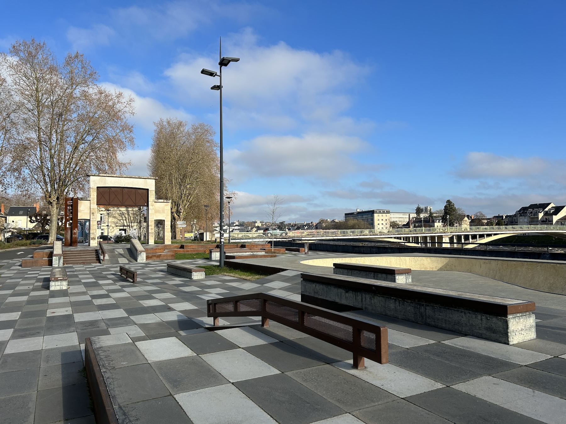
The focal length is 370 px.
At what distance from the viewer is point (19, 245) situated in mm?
39781

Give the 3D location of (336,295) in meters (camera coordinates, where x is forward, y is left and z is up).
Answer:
(8.23, -1.18, -1.85)

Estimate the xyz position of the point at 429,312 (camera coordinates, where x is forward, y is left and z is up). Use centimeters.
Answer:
(612, -241, -165)

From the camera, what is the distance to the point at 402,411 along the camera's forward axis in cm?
324

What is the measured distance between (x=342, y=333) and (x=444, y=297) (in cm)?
244

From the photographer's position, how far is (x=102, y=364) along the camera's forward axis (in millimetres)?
4215

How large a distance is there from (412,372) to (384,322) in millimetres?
2337

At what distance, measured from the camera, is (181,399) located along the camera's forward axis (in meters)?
3.43

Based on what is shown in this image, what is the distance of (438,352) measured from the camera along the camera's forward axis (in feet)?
15.8

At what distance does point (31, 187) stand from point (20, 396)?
1443 inches

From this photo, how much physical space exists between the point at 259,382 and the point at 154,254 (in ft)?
78.9

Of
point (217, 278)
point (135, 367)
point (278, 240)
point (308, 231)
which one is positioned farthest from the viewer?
point (308, 231)

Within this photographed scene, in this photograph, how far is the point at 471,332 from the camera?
5.52 meters

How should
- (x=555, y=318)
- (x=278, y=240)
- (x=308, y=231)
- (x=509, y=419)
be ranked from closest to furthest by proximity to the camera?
1. (x=509, y=419)
2. (x=555, y=318)
3. (x=278, y=240)
4. (x=308, y=231)

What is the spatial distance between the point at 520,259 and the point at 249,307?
45.8 ft

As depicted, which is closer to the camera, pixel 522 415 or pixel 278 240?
pixel 522 415

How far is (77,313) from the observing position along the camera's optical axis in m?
9.16

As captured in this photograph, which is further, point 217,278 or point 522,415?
point 217,278

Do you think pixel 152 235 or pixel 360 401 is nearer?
pixel 360 401

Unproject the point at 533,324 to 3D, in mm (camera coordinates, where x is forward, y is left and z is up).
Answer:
(5324, -3580, -1614)

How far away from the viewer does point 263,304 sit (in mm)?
5840

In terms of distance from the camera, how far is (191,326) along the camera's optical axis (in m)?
7.80

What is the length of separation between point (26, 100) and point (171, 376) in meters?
38.4
